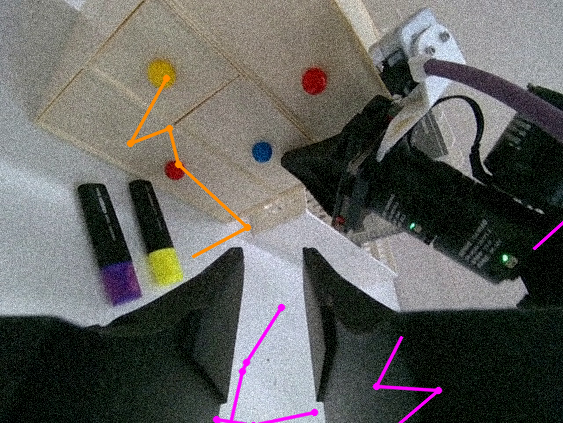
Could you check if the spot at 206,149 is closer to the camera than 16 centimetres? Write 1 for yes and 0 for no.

0

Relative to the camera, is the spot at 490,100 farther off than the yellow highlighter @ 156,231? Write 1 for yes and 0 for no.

1

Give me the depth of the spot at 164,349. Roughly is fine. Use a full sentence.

The depth of the spot at 164,349 is 6 centimetres.

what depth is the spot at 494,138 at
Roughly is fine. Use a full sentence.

The spot at 494,138 appears at a camera distance of 87 centimetres.

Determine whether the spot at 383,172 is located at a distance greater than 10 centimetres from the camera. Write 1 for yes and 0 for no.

1

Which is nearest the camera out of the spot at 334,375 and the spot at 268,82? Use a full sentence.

Weighing the spot at 334,375 against the spot at 268,82 for camera distance, the nearer is the spot at 334,375.

